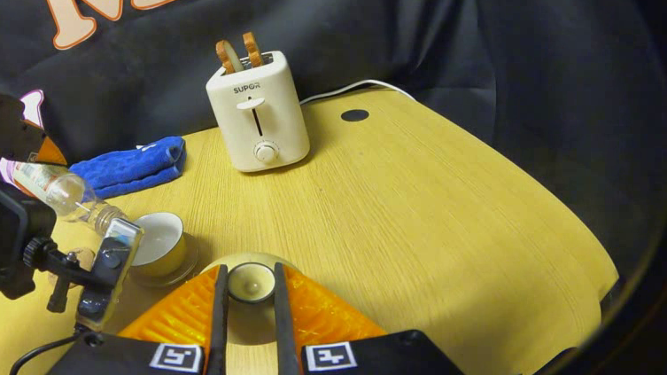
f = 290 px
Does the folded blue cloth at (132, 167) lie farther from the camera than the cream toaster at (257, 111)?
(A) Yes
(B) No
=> (A) Yes
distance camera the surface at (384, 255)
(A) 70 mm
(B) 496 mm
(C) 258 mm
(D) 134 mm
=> (C) 258 mm
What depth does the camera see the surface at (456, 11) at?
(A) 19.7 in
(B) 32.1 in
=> (A) 19.7 in
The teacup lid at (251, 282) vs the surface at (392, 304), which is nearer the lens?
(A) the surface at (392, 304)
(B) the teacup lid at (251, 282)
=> (B) the teacup lid at (251, 282)
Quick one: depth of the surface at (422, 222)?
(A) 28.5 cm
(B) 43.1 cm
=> (A) 28.5 cm
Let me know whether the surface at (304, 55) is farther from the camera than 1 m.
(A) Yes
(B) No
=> (B) No
